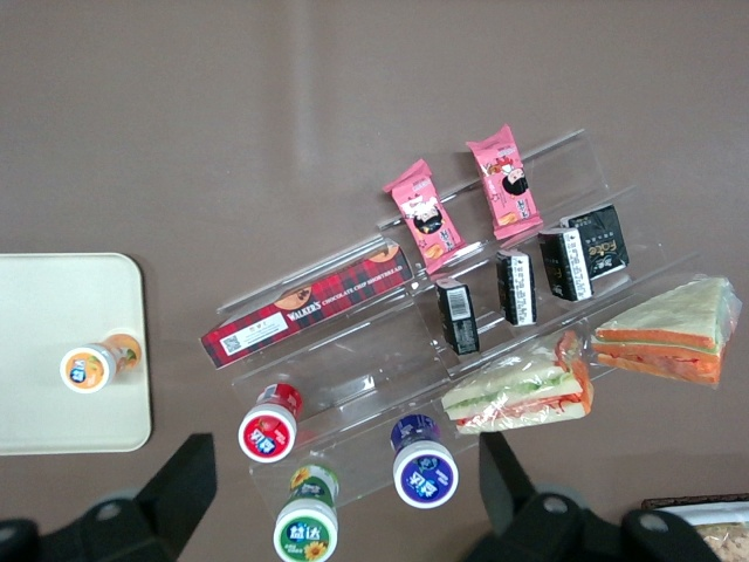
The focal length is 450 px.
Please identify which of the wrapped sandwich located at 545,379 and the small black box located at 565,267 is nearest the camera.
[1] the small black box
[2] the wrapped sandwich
[2]
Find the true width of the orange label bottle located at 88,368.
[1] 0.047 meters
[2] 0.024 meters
[1]
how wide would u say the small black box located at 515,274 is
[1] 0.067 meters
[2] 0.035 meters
[2]
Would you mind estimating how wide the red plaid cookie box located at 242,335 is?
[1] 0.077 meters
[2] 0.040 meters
[2]
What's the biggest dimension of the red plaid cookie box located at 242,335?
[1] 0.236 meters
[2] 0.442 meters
[1]
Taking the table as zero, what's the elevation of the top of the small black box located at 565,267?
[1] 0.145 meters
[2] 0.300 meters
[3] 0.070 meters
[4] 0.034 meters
[1]
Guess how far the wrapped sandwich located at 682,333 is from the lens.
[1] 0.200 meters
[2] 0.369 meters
[2]
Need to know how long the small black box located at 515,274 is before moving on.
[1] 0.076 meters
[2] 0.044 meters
[1]
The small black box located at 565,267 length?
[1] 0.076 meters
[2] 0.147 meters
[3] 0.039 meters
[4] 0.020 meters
[1]
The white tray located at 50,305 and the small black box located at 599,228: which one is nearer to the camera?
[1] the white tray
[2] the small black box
[2]
